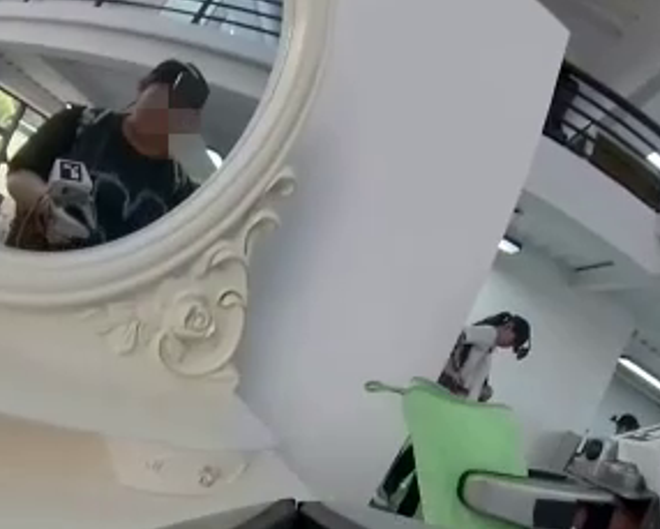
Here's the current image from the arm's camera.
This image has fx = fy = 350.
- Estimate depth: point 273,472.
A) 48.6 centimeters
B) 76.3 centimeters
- A
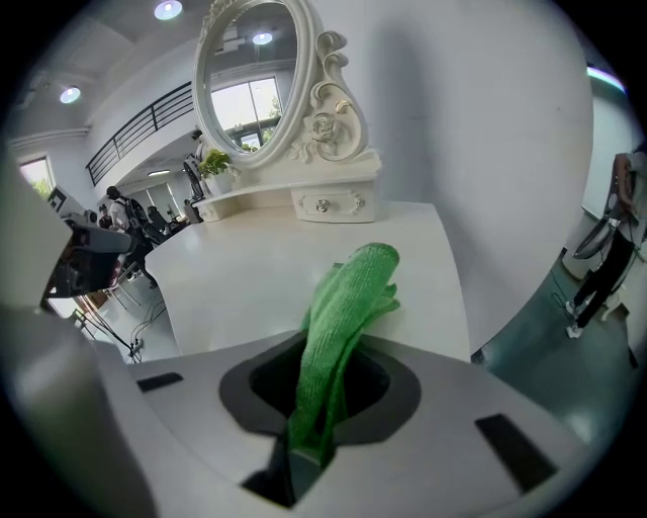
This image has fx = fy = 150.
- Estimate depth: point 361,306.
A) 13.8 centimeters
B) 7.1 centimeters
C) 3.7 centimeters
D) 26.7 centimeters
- B
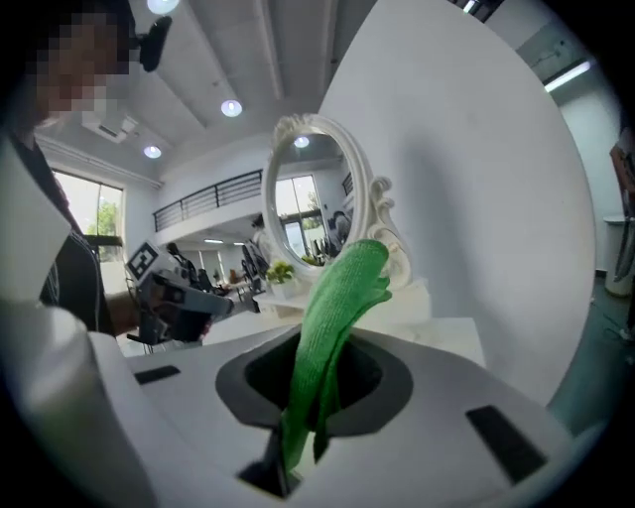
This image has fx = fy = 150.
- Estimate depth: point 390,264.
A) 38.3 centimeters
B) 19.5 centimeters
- A
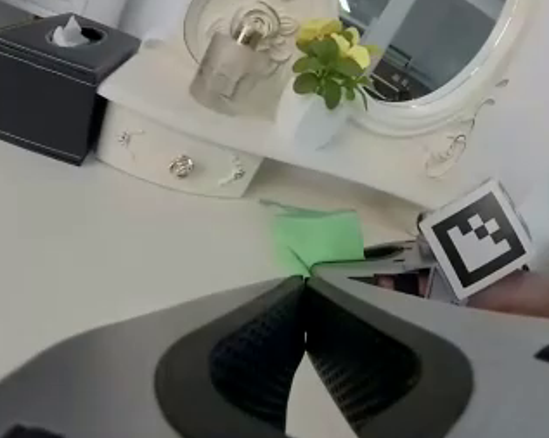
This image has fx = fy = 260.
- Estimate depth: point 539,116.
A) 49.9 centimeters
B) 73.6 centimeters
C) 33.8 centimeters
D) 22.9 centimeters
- A
